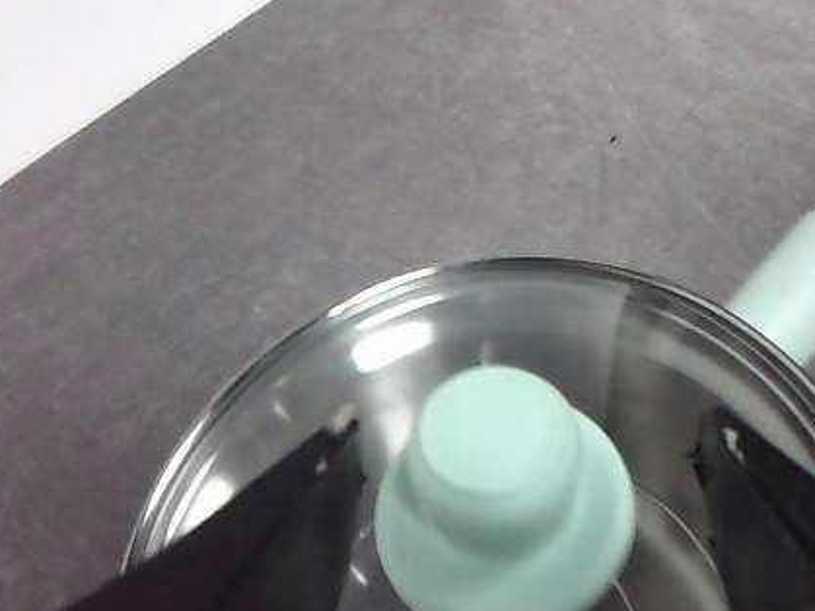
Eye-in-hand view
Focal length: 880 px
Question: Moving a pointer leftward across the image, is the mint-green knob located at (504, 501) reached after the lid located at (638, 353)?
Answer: yes

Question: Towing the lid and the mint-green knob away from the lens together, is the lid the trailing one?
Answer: no

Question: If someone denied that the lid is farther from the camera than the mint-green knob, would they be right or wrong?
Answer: wrong

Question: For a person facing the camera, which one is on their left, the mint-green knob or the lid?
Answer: the lid

